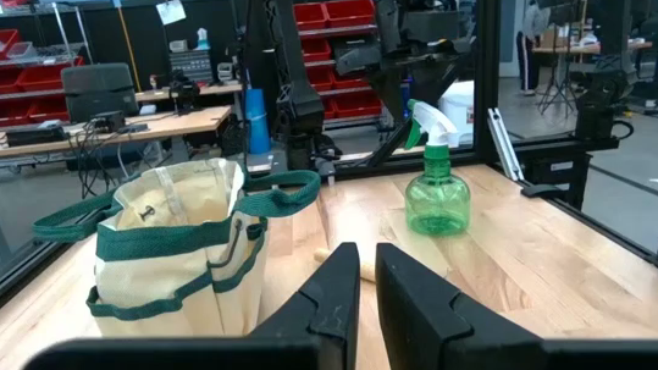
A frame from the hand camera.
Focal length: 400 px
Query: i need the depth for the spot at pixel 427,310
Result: 6.7 cm
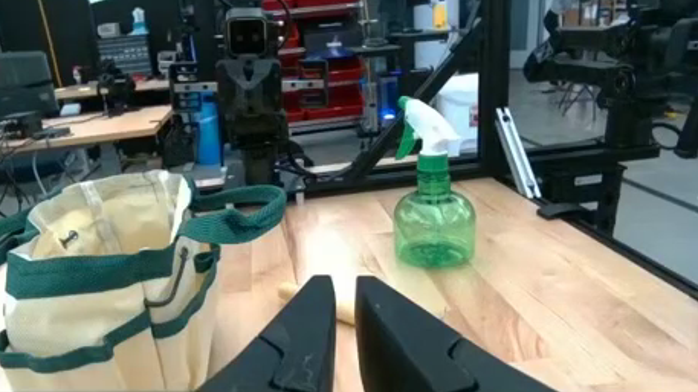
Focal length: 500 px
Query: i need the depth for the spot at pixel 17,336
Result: 23.6 cm
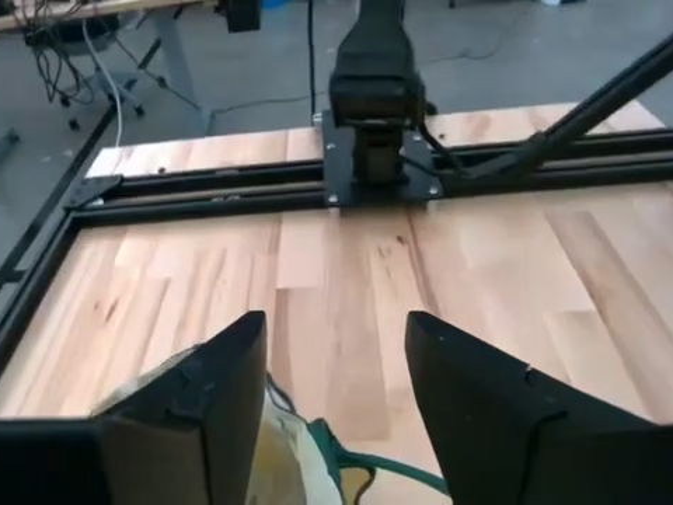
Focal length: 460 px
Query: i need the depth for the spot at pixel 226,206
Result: 51.6 cm
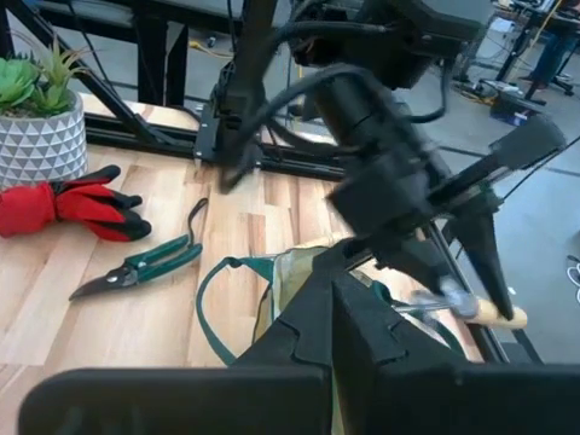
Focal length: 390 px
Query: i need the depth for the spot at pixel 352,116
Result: 27.8 cm
